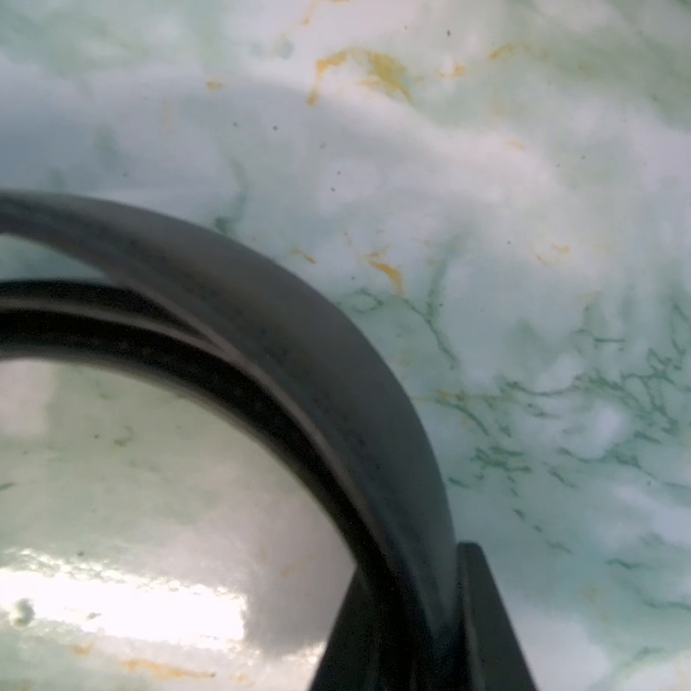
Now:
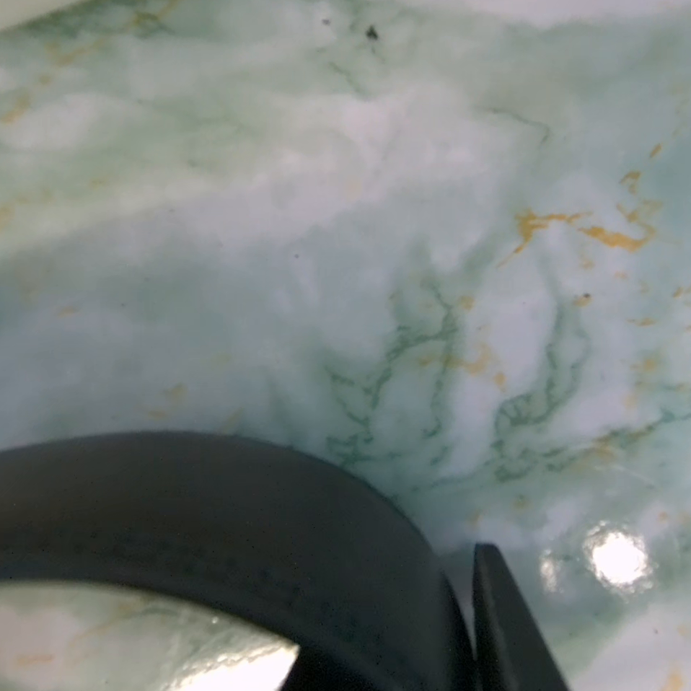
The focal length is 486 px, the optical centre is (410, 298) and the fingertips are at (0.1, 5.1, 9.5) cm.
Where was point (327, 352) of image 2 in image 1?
[679, 285]
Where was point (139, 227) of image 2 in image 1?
[596, 117]
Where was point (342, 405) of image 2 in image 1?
[672, 331]
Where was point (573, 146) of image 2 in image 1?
out of view
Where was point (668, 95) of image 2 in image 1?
out of view
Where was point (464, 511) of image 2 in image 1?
out of view
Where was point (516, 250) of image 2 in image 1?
out of view
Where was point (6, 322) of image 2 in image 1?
[468, 125]
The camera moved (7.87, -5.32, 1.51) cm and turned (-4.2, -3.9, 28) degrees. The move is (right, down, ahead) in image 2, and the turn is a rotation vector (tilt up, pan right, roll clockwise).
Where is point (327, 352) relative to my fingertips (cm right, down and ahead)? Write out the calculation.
Same point in image 1: (679, 285)
Lens distortion: small
Without the rotation = (679, 285) rotated by (4.2, 3.9, -28) degrees = (678, 109)
Disparity in x = 678 − 327 = 351 px
Pixels from centre = 678 − 410 = 268 px
Depth = (focal length × move right − pixels from centre × move ahead) ÷ disparity = (486 × 7.87 − 268 × 1.51) ÷ 351 = (3824.82 − 404.68) ÷ 351 = 3420.14 ÷ 351 = 9.7 cm
Right of the camera = (x − centre x) × depth ÷ focal length = (327 − 410) × 9.7 ÷ 486 = -1.7 cm
Down from the camera = (y − centre y) × depth ÷ focal length = (352 − 298) × 9.7 ÷ 486 = 1.1 cm
From the fingertips = (right, down, depth) − fingertips = (-1.7, 1.1, 9.7) − (0.1, 5.1, 9.5) = (-1.8, -4.0, 0.2) cm
Between the fingers? no
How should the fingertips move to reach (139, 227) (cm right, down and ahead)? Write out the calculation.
Same point in image 1: (596, 117)
Lens distortion: small
Without the rotation = (596, 117) rotated by (4.2, 3.9, -28) degrees = (518, -7)
Disparity in x = 518 − 139 = 379 px
Pixels from centre = 518 − 410 = 108 px
Depth = (focal length × move right − pixels from centre × move ahead) ÷ disparity = (486 × 7.87 − 108 × 1.51) ÷ 379 = (3824.82 − 163.08) ÷ 379 = 3661.74 ÷ 379 = 9.7 cm
Right of the camera = (x − centre x) × depth ÷ focal length = (139 − 410) × 9.7 ÷ 486 = -5.4 cm
Down from the camera = (y − centre y) × depth ÷ focal length = (227 − 298) × 9.7 ÷ 486 = -1.4 cm
From the fingertips = (right, down, depth) − fingertips = (-5.4, -1.4, 9.7) − (0.1, 5.1, 9.5) = (-5.5, -6.5, 0.2) cm
Between the fingers? no
